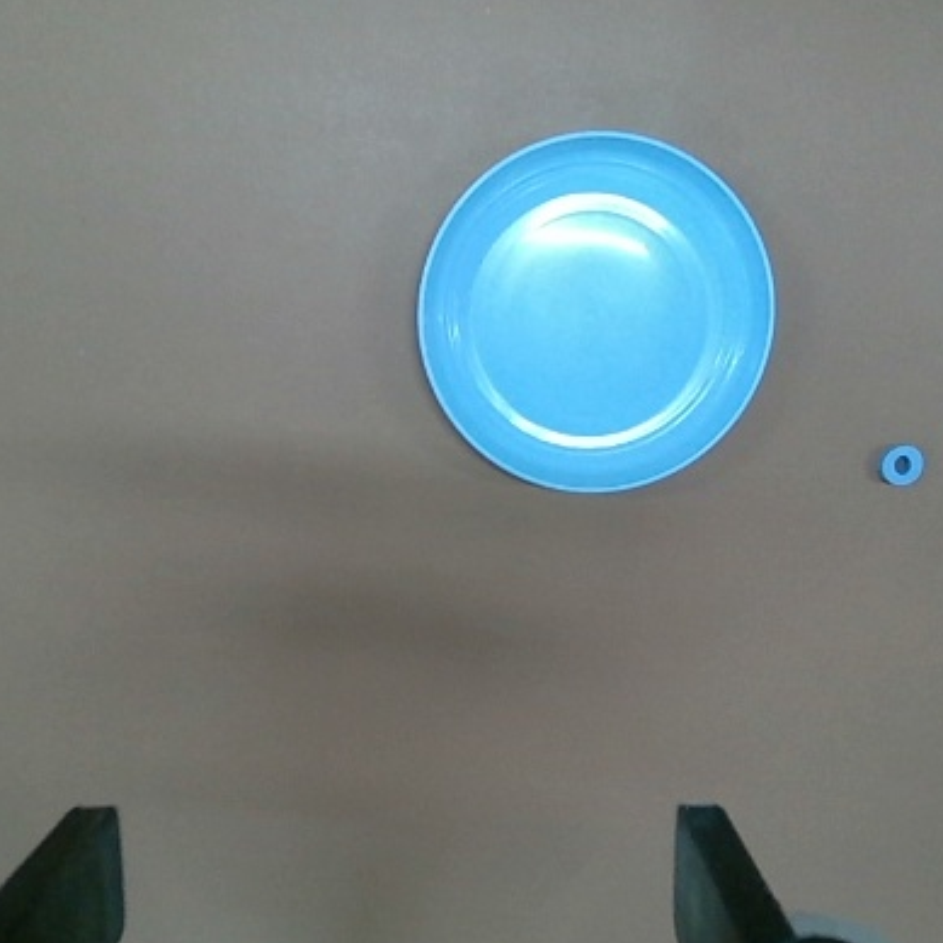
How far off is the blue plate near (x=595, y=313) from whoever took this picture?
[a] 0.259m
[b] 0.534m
b
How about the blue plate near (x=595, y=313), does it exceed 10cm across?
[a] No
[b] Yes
b
